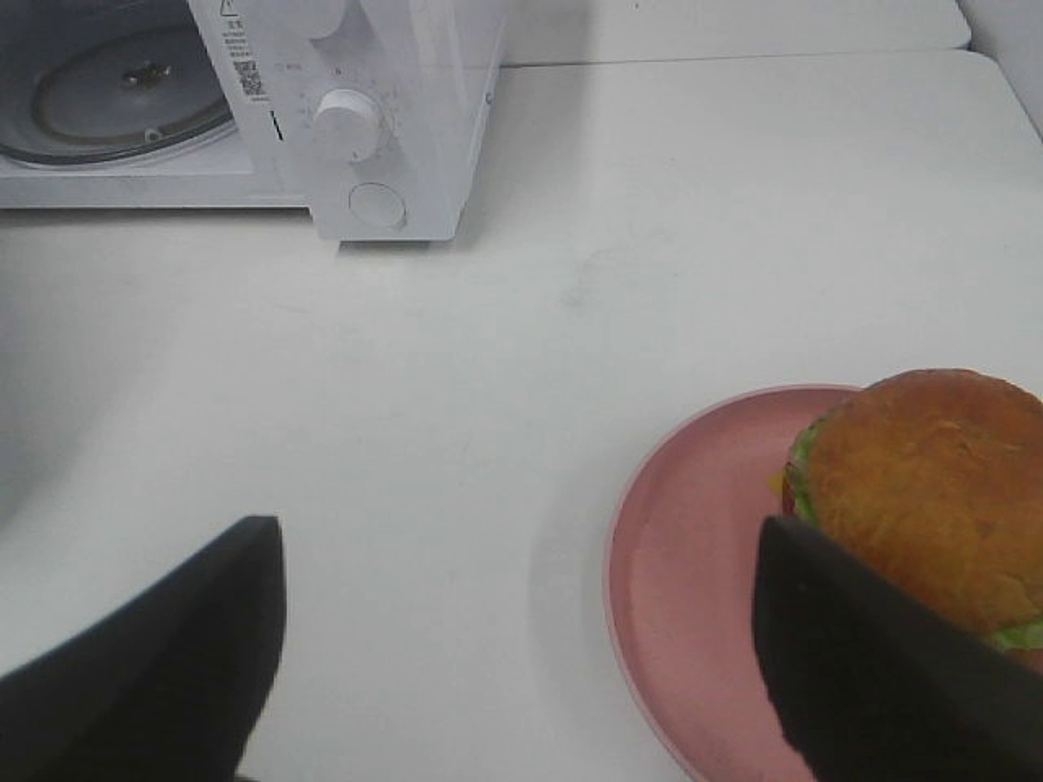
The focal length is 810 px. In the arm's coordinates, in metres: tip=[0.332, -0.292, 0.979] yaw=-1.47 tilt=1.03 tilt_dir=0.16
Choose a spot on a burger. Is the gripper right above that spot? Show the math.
Burger: pixel (929, 489)
Going straight down, the gripper lands: below the picture
Error right in the picture ≈ 0.118 m
Error up in the picture ≈ 0.072 m
Picture right, in the arm's axes = (cos(yaw), sin(yaw)) = (cos(-1.47), sin(-1.47)) = (0.101, -0.995)
Picture up, in the arm's axes = (-sin(yaw), cos(yaw)) = (0.995, 0.101)
Move = error right · picture right + error up · picture up = 0.118 · (0.101, -0.995) + 0.072 · (0.995, 0.101) = (0.084, -0.110) m
New position = tip + move = (0.332, -0.292) + (0.084, -0.110) = (0.416, -0.402) m
Distance to move = √(0.084² + (-0.110)²) = 0.138 m
Lined up (within 0.02 m)? 0.138 ≥ 0.02, so no
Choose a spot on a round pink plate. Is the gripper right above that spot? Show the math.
Round pink plate: pixel (693, 562)
Going straight down, the gripper lands: below the picture
Error right in the picture ≈ 0.062 m
Error up in the picture ≈ 0.106 m
Picture right, in the arm's axes = (cos(yaw), sin(yaw)) = (cos(-1.47), sin(-1.47)) = (0.101, -0.995)
Picture up, in the arm's axes = (-sin(yaw), cos(yaw)) = (0.995, 0.101)
Move = error right · picture right + error up · picture up = 0.062 · (0.101, -0.995) + 0.106 · (0.995, 0.101) = (0.112, -0.051) m
New position = tip + move = (0.332, -0.292) + (0.112, -0.051) = (0.444, -0.343) m
Distance to move = √(0.112² + (-0.051)²) = 0.123 m
Lined up (within 0.02 m)? 0.123 ≥ 0.02, so no
